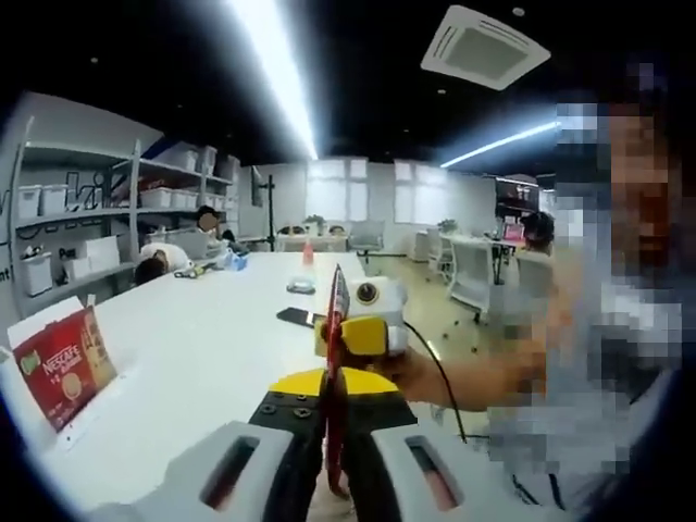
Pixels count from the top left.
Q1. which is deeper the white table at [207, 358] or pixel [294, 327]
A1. Pixel [294, 327]

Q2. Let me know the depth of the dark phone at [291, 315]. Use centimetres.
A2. 67.9 cm

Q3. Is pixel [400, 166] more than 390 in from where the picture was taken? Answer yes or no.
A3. No

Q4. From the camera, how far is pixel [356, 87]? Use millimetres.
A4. 2172 mm

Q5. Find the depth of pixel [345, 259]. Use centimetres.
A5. 158.4 cm

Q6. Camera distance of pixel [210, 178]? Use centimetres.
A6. 306.3 cm

